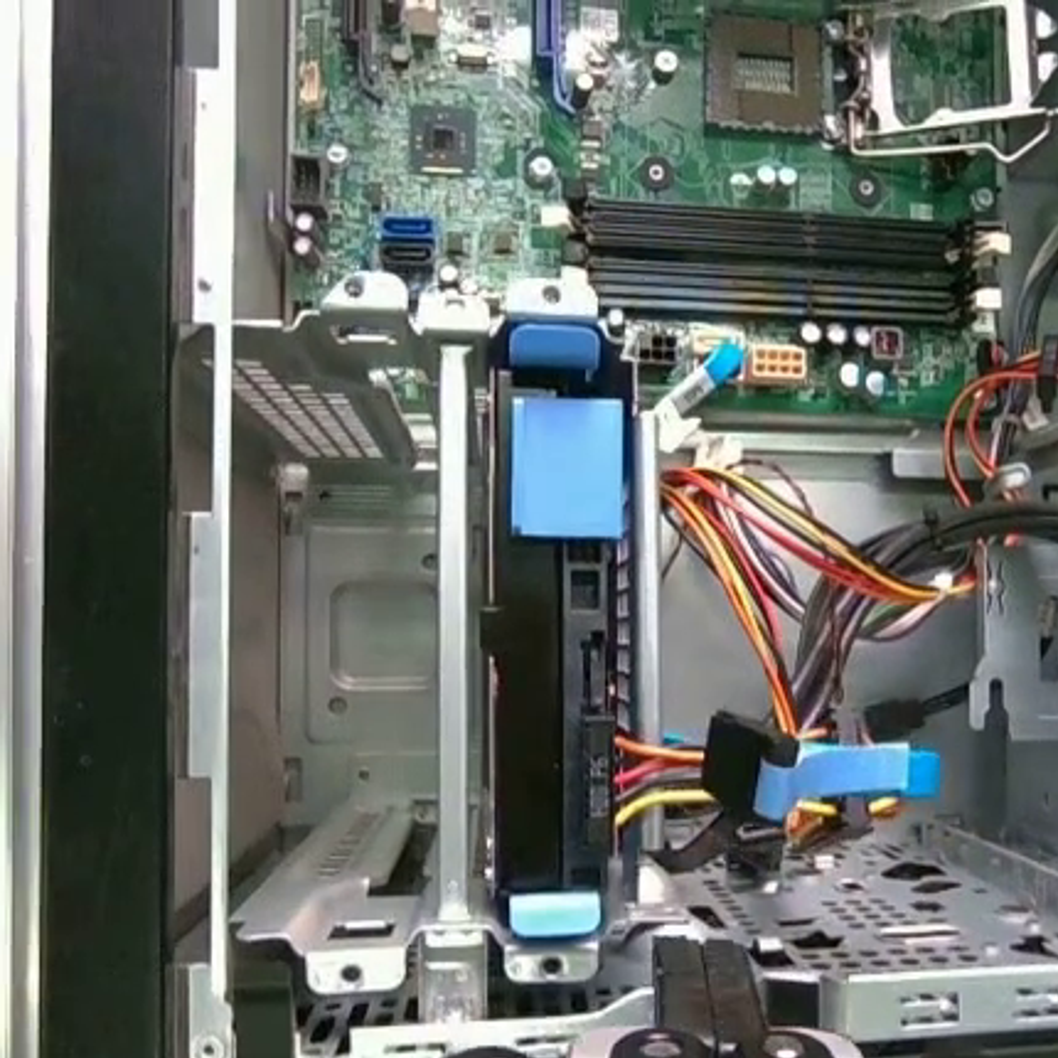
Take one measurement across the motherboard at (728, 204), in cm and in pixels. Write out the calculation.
Actual size ≈ 23.9 cm
Endpoints: (289, 190), (990, 213)
Apparent size = √((990 − 289)² + (213 − 190)²) = 701 px
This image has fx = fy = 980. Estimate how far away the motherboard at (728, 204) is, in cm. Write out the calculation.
Distance = focal length × actual size ÷ apparent size = 980 × 23.9 ÷ 701 = 33.4 cm
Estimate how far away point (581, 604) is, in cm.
18.7
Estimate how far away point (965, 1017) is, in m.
0.178
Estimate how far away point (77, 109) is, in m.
0.156
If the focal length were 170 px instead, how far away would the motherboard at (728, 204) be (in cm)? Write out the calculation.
Distance = focal length × actual size ÷ apparent size = 170 × 23.9 ÷ 701 = 5.8 cm
